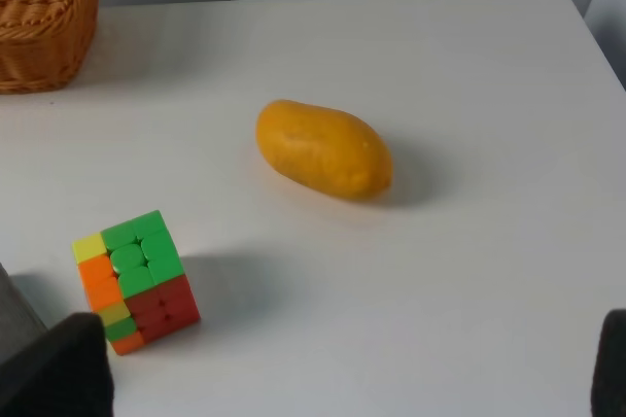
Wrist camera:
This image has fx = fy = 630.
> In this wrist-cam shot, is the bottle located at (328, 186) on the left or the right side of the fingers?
I can't answer that: there isn't a bottle in the photo.
